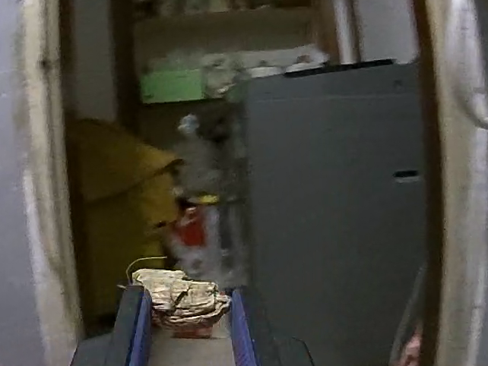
What's the distance to the open doorway at pixel 220,52 from the camera position?
[A] 1845.0 centimeters
[B] 414.4 centimeters
[C] 196.4 centimeters
[D] 874.4 centimeters
C
The small crumpled brown scrap at pixel 185,302: how wide (centimetres)?
1.6 centimeters
Range to the small crumpled brown scrap at pixel 185,302?
[A] 20.7 centimeters
[B] 12.5 centimeters
B
How far is the small crumpled brown scrap at pixel 185,302 away from the open doorway at pixel 220,52?
[A] 193.3 centimeters
[B] 66.7 centimeters
[C] 328.9 centimeters
[D] 113.6 centimeters
A
The small crumpled brown scrap at pixel 185,302, length end to end (centimetres)?
2.2 centimeters
